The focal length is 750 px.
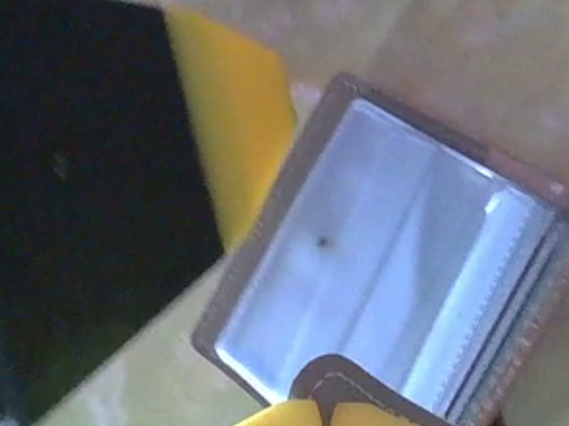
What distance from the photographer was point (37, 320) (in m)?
0.095

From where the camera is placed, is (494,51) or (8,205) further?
(494,51)

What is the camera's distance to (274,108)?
0.417ft

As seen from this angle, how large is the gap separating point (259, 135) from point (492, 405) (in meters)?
0.113

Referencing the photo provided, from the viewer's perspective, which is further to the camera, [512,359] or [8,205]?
[512,359]

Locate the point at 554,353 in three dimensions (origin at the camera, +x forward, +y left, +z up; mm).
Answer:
(193, -69, -36)

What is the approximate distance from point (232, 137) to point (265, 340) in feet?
0.458

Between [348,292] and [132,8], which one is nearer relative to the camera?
[132,8]

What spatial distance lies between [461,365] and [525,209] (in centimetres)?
4.4

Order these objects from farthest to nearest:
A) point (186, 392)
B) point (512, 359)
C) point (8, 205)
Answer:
point (186, 392) → point (512, 359) → point (8, 205)

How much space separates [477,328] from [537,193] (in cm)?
3.9

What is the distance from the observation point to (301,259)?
0.778 ft

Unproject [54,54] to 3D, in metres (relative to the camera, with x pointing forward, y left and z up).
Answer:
(0.093, 0.028, 0.020)

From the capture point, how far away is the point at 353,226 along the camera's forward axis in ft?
0.744

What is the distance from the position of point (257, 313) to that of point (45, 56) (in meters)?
0.163

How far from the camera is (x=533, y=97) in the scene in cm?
20.4

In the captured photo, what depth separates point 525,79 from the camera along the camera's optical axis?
20.6 centimetres

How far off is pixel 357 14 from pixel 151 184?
162 mm

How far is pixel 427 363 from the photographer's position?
0.675 ft

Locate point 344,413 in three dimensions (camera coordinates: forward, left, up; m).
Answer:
(0.088, -0.007, -0.023)

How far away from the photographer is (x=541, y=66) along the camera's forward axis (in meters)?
0.204

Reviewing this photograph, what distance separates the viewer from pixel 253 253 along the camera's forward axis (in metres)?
0.254

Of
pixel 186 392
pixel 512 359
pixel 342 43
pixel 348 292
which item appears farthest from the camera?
pixel 186 392
